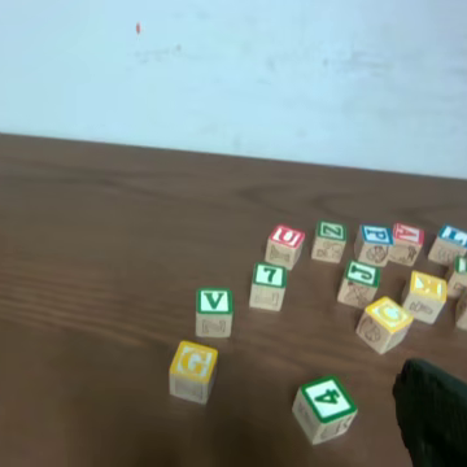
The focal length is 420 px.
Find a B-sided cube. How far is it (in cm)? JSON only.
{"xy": [324, 410], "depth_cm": 28.8}
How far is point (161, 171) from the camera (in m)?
0.59
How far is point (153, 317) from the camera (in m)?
0.39
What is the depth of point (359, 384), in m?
0.34
